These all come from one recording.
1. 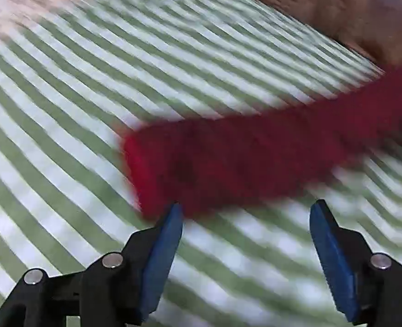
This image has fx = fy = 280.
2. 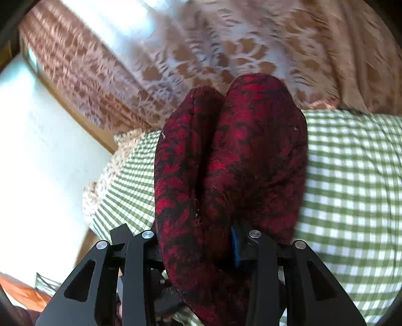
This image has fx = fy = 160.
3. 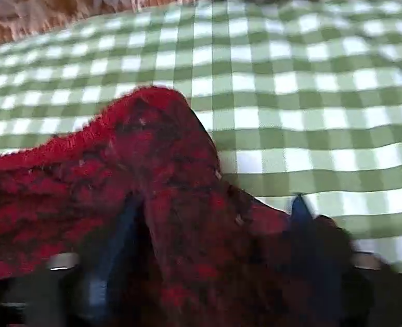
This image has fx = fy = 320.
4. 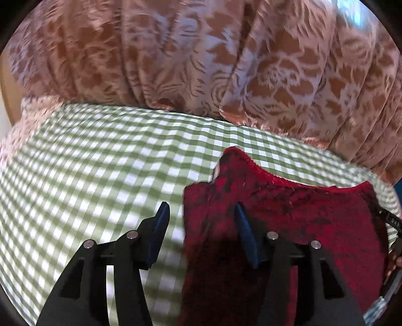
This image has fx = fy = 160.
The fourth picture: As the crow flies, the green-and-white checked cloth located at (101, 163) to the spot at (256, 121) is 37.9 cm.
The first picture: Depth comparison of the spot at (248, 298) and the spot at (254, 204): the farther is the spot at (254, 204).
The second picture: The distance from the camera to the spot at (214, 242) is 8.3 cm.
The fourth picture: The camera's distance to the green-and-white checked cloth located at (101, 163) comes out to 21.4 cm.
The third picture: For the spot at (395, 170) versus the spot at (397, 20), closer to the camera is the spot at (395, 170).
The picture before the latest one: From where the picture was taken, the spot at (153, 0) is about 31.3 cm away.
